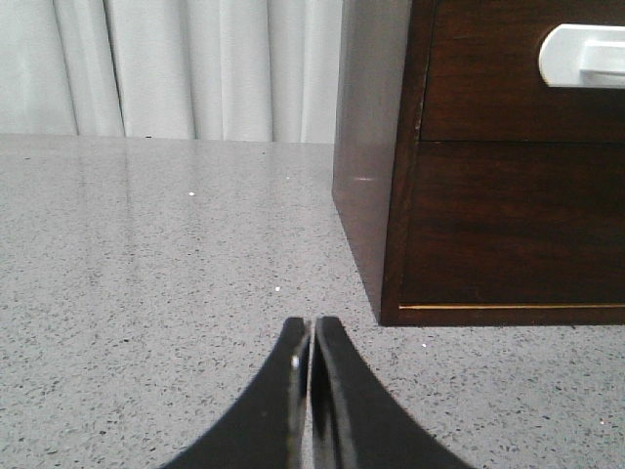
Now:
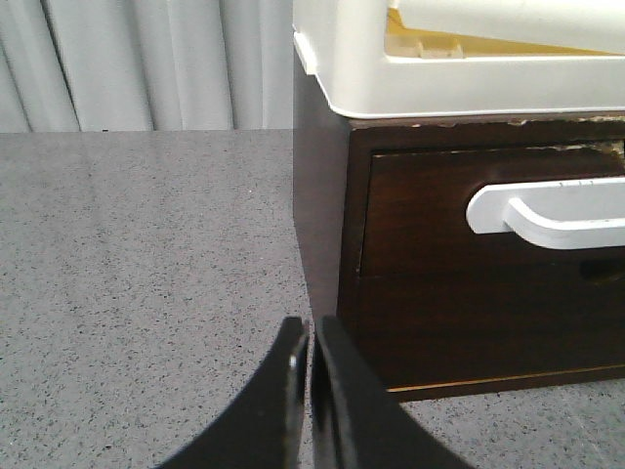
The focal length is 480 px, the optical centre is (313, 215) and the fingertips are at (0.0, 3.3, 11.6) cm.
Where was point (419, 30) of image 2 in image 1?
out of view
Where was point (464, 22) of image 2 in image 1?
out of view
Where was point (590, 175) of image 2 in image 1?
out of view
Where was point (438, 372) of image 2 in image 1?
[505, 288]
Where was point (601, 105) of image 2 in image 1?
out of view
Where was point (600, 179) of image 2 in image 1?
out of view
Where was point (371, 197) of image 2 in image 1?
[436, 30]
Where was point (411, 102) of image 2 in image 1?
out of view
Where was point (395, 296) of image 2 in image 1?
[458, 170]
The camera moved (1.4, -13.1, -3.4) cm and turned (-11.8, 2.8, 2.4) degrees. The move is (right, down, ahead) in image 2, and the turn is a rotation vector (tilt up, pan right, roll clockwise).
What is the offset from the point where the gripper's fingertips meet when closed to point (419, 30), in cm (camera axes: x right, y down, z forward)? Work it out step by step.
In image 1: out of view, so can't triangulate
Depth by eye ≈ 22.2 cm
Right of the camera ≈ 4.9 cm
Down from the camera ≈ -8.4 cm
Offset = (right, down, depth) - fingertips = (4.9, -8.4, 22.2) - (0.0, 3.3, 11.6) = (4.9, -11.7, 10.6) cm
Is that point where the fingertips would close? no
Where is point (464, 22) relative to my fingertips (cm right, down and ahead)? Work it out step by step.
In image 1: out of view, so can't triangulate
Depth by eye ≈ 21.6 cm
Right of the camera ≈ 6.7 cm
Down from the camera ≈ -8.5 cm
Offset = (right, down, depth) - fingertips = (6.7, -8.5, 21.6) - (0.0, 3.3, 11.6) = (6.7, -11.8, 10.0) cm
Is that point where the fingertips would close? no
